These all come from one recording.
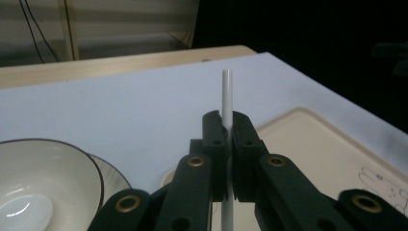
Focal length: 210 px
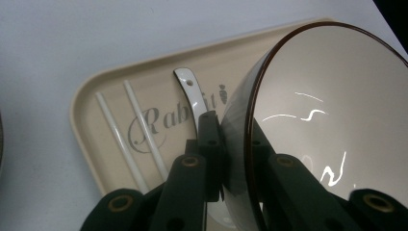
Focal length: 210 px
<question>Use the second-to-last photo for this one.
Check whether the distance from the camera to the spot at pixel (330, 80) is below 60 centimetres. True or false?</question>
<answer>false</answer>
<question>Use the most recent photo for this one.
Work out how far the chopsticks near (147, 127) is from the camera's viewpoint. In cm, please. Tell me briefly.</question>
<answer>16.1 centimetres.</answer>
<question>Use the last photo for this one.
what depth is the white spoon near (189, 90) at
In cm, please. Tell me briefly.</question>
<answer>Its depth is about 17.6 centimetres.</answer>
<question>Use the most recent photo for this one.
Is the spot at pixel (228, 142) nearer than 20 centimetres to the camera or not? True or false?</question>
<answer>true</answer>
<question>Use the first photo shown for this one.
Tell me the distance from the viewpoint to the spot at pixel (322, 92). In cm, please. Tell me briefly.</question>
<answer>It's about 57.1 centimetres away.</answer>
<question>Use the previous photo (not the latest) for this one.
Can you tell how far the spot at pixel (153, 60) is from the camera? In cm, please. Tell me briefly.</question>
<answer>About 51.8 centimetres from the camera.</answer>
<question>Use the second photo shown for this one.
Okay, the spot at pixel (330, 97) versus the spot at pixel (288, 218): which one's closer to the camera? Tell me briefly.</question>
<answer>It's the spot at pixel (288, 218).</answer>
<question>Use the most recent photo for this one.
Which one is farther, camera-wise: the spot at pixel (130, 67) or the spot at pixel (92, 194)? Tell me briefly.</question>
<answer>Looks like the spot at pixel (130, 67).</answer>
